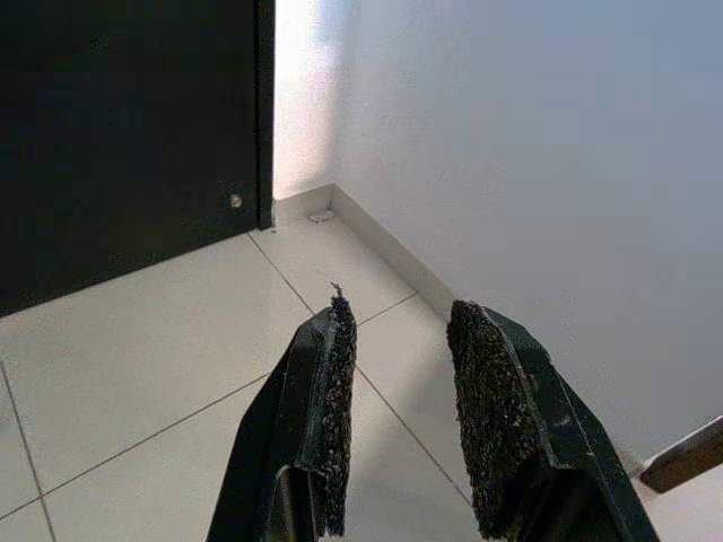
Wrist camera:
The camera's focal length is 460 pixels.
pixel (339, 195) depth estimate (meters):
1.271
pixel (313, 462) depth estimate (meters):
0.068
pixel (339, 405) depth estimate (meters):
0.083
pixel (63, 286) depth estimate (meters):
0.954
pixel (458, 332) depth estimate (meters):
0.108
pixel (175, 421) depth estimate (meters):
0.828
